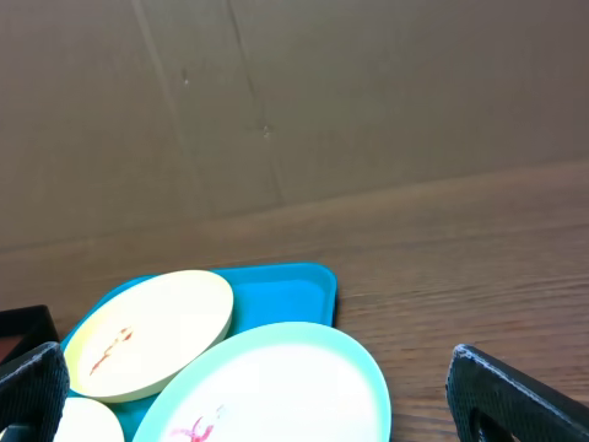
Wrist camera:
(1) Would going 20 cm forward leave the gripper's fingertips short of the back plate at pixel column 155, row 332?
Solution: Yep
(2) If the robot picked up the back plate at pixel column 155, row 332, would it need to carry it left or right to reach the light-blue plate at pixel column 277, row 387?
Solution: right
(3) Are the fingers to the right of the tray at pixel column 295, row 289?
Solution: Nope
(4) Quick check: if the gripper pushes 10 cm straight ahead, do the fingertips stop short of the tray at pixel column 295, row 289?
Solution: Yep
